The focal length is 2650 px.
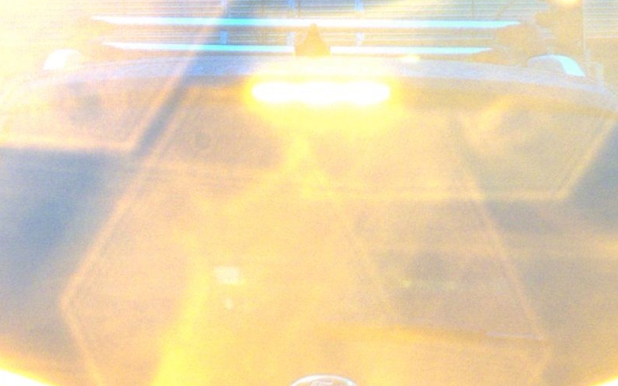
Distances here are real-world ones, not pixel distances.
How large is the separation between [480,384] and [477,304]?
0.14m

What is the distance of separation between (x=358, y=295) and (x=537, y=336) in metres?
0.33

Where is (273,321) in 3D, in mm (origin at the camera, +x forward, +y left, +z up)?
(4734, 65, -229)

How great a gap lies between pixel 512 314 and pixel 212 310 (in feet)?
1.76

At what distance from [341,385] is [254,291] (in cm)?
23

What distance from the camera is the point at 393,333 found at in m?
4.72

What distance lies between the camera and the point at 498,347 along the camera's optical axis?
4751 millimetres

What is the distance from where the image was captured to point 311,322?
4712 mm

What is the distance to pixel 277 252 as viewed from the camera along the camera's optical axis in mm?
4773

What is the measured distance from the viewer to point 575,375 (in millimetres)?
4686

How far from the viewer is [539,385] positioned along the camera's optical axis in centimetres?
473

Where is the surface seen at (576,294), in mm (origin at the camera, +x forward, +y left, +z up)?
(4753, -482, -182)

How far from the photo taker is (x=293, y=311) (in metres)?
4.77

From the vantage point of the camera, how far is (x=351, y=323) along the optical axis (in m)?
4.72

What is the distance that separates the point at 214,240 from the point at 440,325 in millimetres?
432

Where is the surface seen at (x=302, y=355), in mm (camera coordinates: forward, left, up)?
(4707, 12, -287)

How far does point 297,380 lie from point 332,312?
14 cm

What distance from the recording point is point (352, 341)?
4677 mm
